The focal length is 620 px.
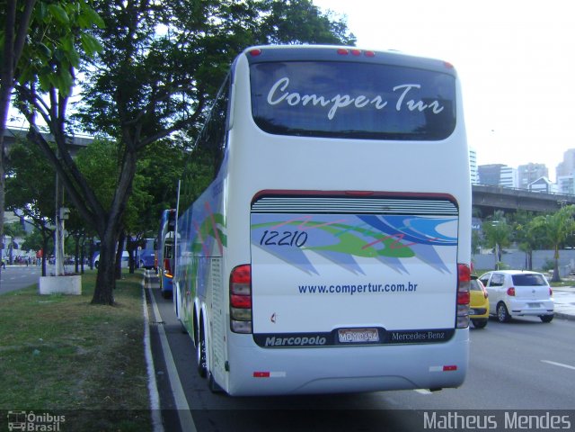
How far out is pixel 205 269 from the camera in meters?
8.62

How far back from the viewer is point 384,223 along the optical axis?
6.73 metres

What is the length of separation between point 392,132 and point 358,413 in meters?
3.62

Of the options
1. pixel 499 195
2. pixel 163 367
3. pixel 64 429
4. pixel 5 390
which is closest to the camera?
pixel 64 429

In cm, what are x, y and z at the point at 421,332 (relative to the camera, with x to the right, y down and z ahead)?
(146, 127, 674)

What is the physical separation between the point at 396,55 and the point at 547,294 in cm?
1476

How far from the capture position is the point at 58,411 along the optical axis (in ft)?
23.3

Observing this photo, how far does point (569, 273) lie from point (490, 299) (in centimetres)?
3509

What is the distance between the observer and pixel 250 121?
6488mm

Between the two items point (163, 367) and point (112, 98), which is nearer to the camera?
point (163, 367)

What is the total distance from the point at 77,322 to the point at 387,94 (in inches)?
429

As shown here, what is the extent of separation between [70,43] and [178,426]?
4522 millimetres

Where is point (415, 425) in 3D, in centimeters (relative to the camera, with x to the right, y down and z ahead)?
(150, 245, 725)

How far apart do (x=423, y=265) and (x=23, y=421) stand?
15.3ft

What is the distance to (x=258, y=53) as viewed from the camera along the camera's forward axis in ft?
21.7

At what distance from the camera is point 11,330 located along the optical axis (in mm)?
13383

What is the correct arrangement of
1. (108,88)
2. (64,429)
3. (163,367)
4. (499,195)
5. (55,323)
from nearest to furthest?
(64,429)
(163,367)
(55,323)
(108,88)
(499,195)

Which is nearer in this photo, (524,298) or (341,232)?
(341,232)

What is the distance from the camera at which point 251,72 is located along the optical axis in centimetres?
660

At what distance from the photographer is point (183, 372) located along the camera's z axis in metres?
10.7

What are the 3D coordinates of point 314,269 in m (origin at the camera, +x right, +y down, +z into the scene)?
(0.28, 0.56, 6.50)

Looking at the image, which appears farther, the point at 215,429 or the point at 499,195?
the point at 499,195

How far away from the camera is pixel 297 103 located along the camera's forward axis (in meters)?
6.61
